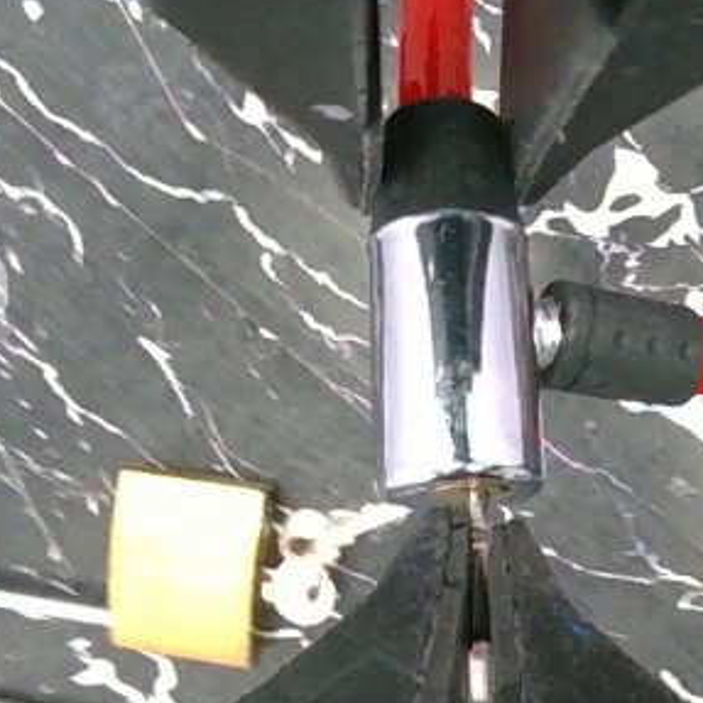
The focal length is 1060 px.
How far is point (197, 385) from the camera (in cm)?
32.5
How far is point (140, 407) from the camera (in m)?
0.33
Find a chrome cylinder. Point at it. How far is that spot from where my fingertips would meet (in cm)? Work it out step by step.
Where the fingertips would meet: pixel (478, 535), depth ≈ 14.9 cm
Chrome cylinder: pixel (459, 437), depth ≈ 14.3 cm
Ahead = object depth - fingertip depth = 14.3 - 14.9 = -0.6 cm
Right of the fingertips ≈ -0.3 cm
Down from the fingertips ≈ -1.4 cm
Distance = √(ahead² + right² + down²) = √((-0.6)² + (-0.3)² + (-1.4)²) = 1.6 cm
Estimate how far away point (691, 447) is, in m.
0.31
